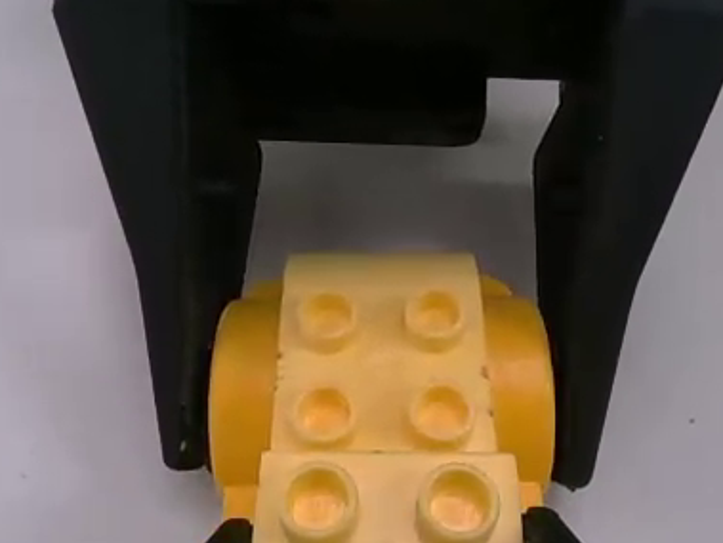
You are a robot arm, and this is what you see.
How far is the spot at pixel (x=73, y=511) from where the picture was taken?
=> About 137 millimetres.
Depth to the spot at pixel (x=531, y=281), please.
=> About 168 millimetres.
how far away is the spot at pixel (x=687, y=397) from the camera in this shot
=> About 150 millimetres.
